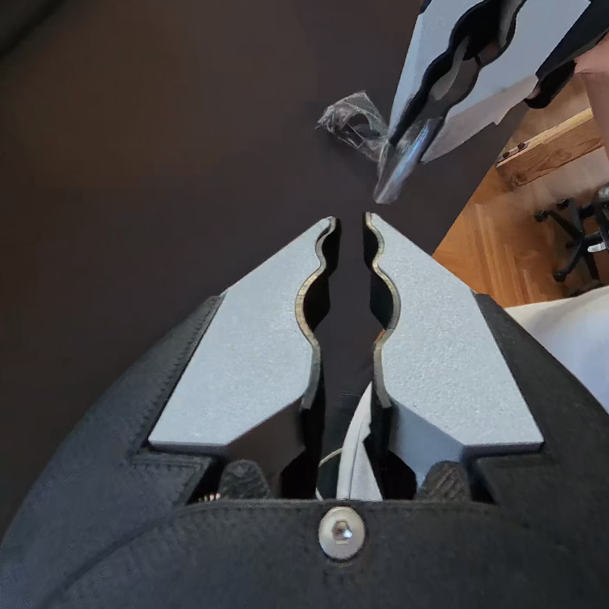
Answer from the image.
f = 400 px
1. camera to the surface at column 216, row 391 distance pls
(Unit: centimeters) Answer in JSON.
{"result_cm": 7.8}
2. How far away from the viewer does the surface at column 510, row 384 sit (centimeters)? Answer in JSON.
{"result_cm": 7.2}
3. Camera-to-surface at column 416, row 304 range (centimeters)? Answer in JSON.
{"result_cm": 9.1}
4. Camera-wise, the surface at column 85, row 258 or the surface at column 502, row 328, which is closer? Answer in JSON.
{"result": "surface at column 502, row 328"}
5. Tell me if the surface at column 145, row 539 is farther away than the surface at column 132, row 214. Answer in JSON.
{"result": false}
6. What's the 3D distance the surface at column 510, row 384 to the surface at column 145, row 539 (centimeters)? Answer in JSON.
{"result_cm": 6.1}
